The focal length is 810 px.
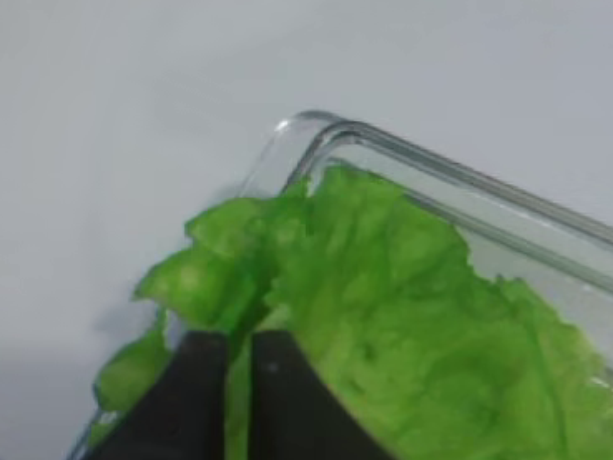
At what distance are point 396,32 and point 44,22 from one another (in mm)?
126

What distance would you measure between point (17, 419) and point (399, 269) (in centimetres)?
13.0

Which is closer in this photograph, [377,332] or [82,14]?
[377,332]

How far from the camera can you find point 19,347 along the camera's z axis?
9.62 inches

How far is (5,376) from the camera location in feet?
0.79

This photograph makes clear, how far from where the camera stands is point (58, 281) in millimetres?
250

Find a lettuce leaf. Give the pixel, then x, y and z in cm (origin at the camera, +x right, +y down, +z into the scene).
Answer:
[434,334], at (2.8, 2.3, 18.4)

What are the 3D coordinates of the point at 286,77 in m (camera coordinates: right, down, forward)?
(-0.007, -0.049, 0.262)

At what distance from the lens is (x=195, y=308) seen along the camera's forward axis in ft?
0.47

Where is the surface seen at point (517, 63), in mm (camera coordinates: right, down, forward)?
(63, -50, 251)

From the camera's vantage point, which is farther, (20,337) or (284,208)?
(20,337)

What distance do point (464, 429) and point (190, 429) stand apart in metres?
0.11

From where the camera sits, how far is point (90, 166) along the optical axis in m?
0.26

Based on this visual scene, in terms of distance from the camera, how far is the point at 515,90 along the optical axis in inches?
9.75

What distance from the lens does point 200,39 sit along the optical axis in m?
0.27

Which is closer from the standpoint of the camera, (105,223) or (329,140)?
(329,140)

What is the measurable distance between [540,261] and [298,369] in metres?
0.10

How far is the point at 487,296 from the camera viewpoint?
18.7 centimetres
